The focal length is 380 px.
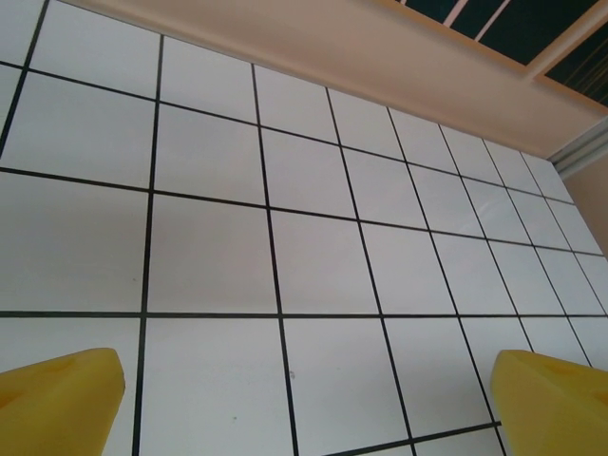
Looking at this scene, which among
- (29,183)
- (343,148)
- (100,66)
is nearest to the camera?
(29,183)

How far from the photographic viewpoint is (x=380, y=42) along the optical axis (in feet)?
1.555

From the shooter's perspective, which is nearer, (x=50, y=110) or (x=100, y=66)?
(x=50, y=110)

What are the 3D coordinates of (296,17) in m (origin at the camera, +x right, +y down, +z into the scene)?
(-0.006, -0.246, 0.432)

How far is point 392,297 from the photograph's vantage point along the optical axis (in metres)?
0.356

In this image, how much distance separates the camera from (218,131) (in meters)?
0.359

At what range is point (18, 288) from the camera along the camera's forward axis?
0.735 ft

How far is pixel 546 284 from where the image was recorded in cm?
49.0

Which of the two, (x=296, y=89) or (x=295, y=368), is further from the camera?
(x=296, y=89)

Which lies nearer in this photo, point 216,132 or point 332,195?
point 216,132

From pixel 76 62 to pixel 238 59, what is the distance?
0.555ft

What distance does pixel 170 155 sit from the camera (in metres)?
0.321

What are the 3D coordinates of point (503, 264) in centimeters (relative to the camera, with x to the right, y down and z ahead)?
(25.0, 4.3, 46.6)

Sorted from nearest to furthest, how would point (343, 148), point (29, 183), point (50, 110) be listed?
point (29, 183)
point (50, 110)
point (343, 148)

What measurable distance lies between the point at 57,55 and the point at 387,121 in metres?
0.375

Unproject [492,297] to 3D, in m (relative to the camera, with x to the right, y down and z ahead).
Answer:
(0.216, 0.077, 0.424)

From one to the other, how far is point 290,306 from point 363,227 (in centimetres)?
12.7

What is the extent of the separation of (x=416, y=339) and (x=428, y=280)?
0.234 feet

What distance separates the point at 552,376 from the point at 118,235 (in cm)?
26.6

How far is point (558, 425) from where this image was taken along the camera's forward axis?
0.068 meters

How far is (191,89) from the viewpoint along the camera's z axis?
0.370 metres

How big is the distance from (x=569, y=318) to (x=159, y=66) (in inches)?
22.21

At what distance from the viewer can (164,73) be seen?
364 mm
